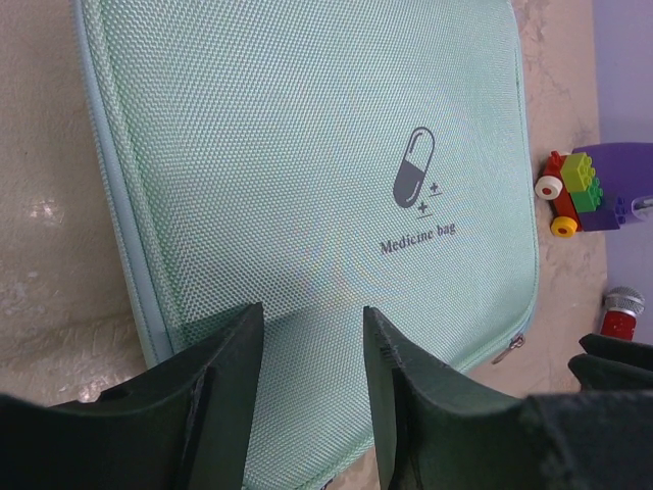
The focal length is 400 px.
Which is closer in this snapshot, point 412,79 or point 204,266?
point 204,266

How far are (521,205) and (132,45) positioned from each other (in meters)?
0.236

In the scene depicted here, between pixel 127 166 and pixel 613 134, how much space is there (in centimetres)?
70.6

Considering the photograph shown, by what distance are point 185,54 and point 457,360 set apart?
200mm

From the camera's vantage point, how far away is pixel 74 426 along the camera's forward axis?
0.041m

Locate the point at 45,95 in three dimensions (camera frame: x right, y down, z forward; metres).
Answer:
(-0.130, -0.069, 0.177)

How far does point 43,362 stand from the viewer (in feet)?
0.588

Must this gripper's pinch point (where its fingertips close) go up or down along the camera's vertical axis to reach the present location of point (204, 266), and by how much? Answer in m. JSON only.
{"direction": "up", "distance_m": 0.018}

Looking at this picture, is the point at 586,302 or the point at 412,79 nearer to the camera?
the point at 412,79

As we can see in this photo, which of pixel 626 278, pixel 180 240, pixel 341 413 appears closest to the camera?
pixel 180 240

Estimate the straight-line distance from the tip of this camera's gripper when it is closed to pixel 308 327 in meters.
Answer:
0.017

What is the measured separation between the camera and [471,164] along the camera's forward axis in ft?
0.741

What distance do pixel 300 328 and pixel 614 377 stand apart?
0.201 meters

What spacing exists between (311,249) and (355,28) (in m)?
0.099

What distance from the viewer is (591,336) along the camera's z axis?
304 millimetres

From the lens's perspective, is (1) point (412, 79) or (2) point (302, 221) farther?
(1) point (412, 79)

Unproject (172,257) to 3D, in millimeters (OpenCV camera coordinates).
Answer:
(-52, 3, 128)

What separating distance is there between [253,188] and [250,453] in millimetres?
99

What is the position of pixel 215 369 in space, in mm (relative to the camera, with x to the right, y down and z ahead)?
(-26, 26, 87)

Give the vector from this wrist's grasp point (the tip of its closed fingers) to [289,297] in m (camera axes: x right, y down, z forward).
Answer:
(-0.009, -0.005, 0.009)

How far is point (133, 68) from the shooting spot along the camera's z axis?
4.75 inches

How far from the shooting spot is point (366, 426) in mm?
186

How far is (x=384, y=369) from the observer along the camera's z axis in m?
0.092

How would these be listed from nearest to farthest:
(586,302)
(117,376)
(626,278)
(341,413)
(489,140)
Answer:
(341,413) < (117,376) < (489,140) < (586,302) < (626,278)

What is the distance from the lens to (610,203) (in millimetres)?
460

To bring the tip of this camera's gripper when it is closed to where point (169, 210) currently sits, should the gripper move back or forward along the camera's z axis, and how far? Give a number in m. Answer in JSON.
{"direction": "back", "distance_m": 0.021}

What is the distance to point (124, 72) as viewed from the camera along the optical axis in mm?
119
